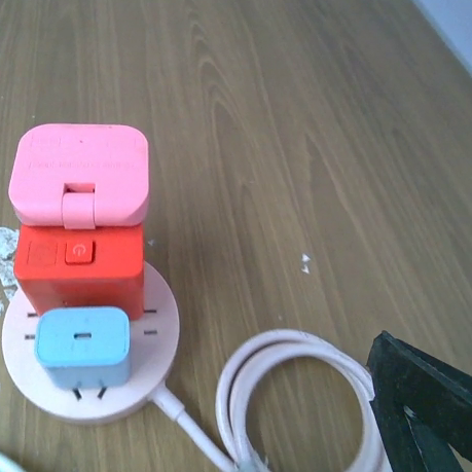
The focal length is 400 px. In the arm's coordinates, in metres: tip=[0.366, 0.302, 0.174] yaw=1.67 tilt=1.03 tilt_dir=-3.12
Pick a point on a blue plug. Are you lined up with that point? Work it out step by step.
Blue plug: at (83, 350)
Where the gripper would land if lowered vertically: (150, 433)
Offset right in the image ≈ -0.034 m
Offset up in the image ≈ 0.028 m
Image right, in the arm's axes = (cos(yaw), sin(yaw)) = (cos(1.67), sin(1.67)) = (-0.099, 0.995)
Image up, in the arm's axes = (-sin(yaw), cos(yaw)) = (-0.995, -0.099)
Move = offset right * image right + offset up * image up = -0.034 * (-0.099, 0.995) + 0.028 * (-0.995, -0.099) = (-0.024, -0.037) m
Target = tip + move = (0.366, 0.302) + (-0.024, -0.037) = (0.342, 0.265) m
Length of the move = sqrt((-0.024)^2 + (-0.037)^2) = 0.044 m
Lined up (within 0.02 m)? 0.044 >= 0.02, so no
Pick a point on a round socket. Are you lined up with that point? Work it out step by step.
Round socket: at (158, 319)
Where the gripper would land if lowered vertically: (150, 433)
Offset right in the image ≈ 0.002 m
Offset up in the image ≈ 0.057 m
Image right, in the arm's axes = (cos(yaw), sin(yaw)) = (cos(1.67), sin(1.67)) = (-0.099, 0.995)
Image up, in the arm's axes = (-sin(yaw), cos(yaw)) = (-0.995, -0.099)
Move = offset right * image right + offset up * image up = 0.002 * (-0.099, 0.995) + 0.057 * (-0.995, -0.099) = (-0.057, -0.004) m
Target = tip + move = (0.366, 0.302) + (-0.057, -0.004) = (0.309, 0.298) m
Length of the move = sqrt((-0.057)^2 + (-0.004)^2) = 0.057 m
Lined up (within 0.02 m)? 0.057 >= 0.02, so no
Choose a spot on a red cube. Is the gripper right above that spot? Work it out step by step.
Red cube: at (80, 267)
Where the gripper would land if lowered vertically: (150, 433)
Offset right in the image ≈ -0.038 m
Offset up in the image ≈ 0.060 m
Image right, in the arm's axes = (cos(yaw), sin(yaw)) = (cos(1.67), sin(1.67)) = (-0.099, 0.995)
Image up, in the arm's axes = (-sin(yaw), cos(yaw)) = (-0.995, -0.099)
Move = offset right * image right + offset up * image up = -0.038 * (-0.099, 0.995) + 0.060 * (-0.995, -0.099) = (-0.056, -0.044) m
Target = tip + move = (0.366, 0.302) + (-0.056, -0.044) = (0.310, 0.258) m
Length of the move = sqrt((-0.056)^2 + (-0.044)^2) = 0.071 m
Lined up (within 0.02 m)? 0.071 >= 0.02, so no
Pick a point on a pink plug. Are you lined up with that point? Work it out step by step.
Pink plug: at (80, 175)
Where the gripper would land if lowered vertically: (150, 433)
Offset right in the image ≈ -0.041 m
Offset up in the image ≈ 0.101 m
Image right, in the arm's axes = (cos(yaw), sin(yaw)) = (cos(1.67), sin(1.67)) = (-0.099, 0.995)
Image up, in the arm's axes = (-sin(yaw), cos(yaw)) = (-0.995, -0.099)
Move = offset right * image right + offset up * image up = -0.041 * (-0.099, 0.995) + 0.101 * (-0.995, -0.099) = (-0.096, -0.051) m
Target = tip + move = (0.366, 0.302) + (-0.096, -0.051) = (0.270, 0.251) m
Length of the move = sqrt((-0.096)^2 + (-0.051)^2) = 0.109 m
Lined up (within 0.02 m)? 0.109 >= 0.02, so no
